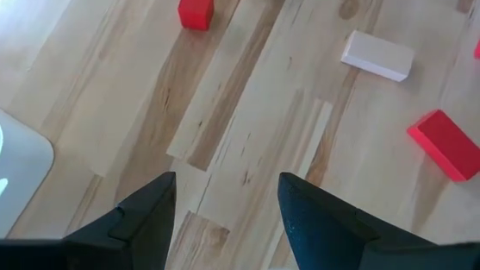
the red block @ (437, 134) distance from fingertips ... 9.6in
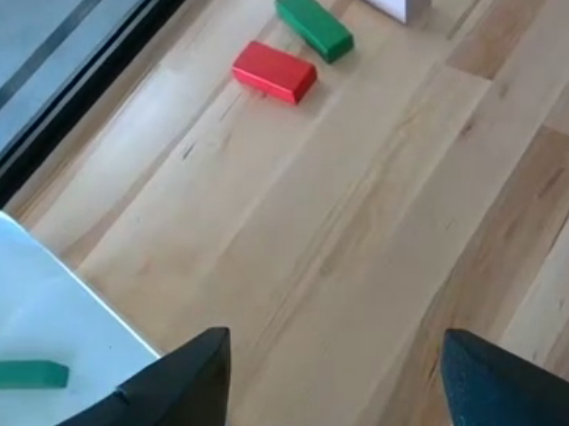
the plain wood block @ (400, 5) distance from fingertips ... 13.9in
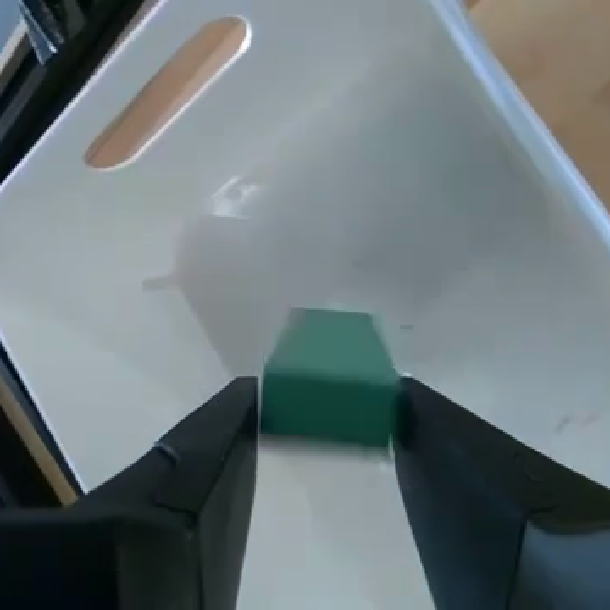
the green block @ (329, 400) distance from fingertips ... 0.5in
